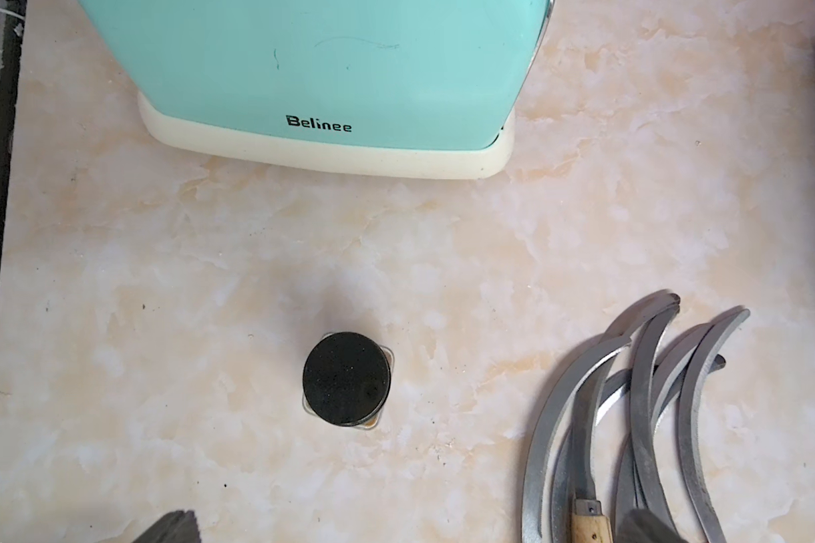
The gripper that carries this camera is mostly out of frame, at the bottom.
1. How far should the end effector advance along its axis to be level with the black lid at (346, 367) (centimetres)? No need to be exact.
Approximately 11 cm
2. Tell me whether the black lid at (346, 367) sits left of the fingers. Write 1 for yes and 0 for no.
1
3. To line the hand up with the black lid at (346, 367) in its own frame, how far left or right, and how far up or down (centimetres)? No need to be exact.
Left 3 cm, down 4 cm
